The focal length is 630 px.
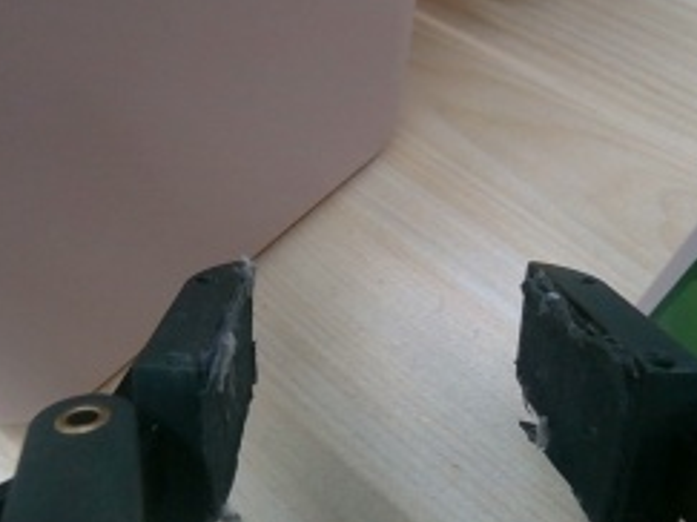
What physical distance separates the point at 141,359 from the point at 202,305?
14mm

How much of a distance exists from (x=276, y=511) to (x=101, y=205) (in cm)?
7.6

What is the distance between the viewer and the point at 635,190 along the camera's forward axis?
0.630 ft

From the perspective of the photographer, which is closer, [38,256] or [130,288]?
[38,256]

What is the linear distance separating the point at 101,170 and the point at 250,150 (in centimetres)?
3.9

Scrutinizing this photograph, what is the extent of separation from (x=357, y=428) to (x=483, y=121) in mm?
113

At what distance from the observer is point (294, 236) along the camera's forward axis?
17.9 cm

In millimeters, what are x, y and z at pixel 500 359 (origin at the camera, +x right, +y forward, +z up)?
(38, 158, -25)

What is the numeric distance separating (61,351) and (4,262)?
0.033m

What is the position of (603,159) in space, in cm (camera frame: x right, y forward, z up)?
(8.1, 19.9, 3.2)

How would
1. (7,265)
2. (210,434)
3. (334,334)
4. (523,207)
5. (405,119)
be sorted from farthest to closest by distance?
(405,119)
(523,207)
(334,334)
(7,265)
(210,434)

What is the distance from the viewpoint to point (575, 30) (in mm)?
237

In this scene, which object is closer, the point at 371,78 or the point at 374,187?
the point at 371,78

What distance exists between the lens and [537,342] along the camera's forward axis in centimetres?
9.4

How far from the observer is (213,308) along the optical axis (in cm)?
8.4

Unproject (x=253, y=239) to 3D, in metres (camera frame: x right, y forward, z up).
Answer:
(-0.025, 0.164, 0.006)

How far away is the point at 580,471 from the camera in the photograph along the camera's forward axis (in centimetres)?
8.2

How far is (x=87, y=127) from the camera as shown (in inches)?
3.98

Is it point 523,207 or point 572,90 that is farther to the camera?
point 572,90

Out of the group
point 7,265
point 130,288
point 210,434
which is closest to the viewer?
point 210,434

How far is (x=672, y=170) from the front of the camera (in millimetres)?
197

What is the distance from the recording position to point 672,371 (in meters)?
0.069

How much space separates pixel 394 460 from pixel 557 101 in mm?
136
